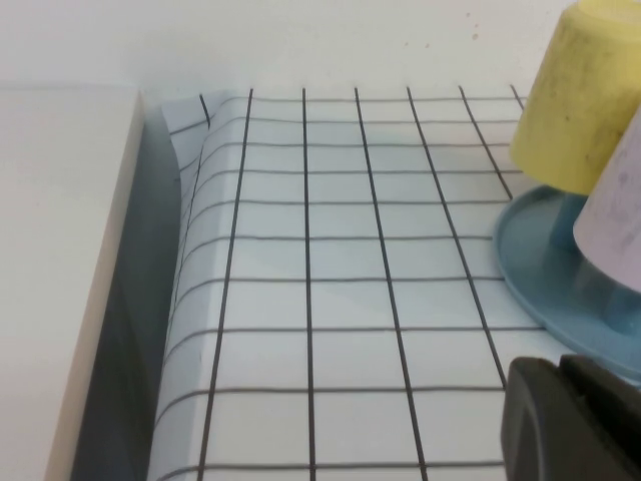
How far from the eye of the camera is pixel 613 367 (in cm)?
32.7

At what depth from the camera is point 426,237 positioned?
0.411 m

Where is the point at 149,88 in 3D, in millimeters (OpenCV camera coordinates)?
(-154, -147, 560)

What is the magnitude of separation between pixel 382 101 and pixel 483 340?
0.295 m

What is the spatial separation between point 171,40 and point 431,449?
412mm

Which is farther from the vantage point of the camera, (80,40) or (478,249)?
(80,40)

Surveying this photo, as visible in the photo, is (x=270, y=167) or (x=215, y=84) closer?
(x=270, y=167)

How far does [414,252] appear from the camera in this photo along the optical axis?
399mm

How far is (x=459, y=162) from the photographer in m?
0.486

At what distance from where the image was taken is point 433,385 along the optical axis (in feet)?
1.037

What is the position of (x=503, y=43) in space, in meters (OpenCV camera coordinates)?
(0.173, -0.191, 0.567)

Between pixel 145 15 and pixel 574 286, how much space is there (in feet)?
1.318

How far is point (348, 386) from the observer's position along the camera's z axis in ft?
1.030

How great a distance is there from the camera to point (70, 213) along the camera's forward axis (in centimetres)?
41.6

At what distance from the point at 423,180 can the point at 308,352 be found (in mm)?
193

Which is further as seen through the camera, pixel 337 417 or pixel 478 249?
pixel 478 249

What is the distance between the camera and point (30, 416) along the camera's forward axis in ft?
0.960

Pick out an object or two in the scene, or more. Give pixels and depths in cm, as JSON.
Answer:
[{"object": "yellow cup", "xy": [581, 96], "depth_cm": 32.1}, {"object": "white ledge", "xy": [50, 251], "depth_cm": 38.5}]
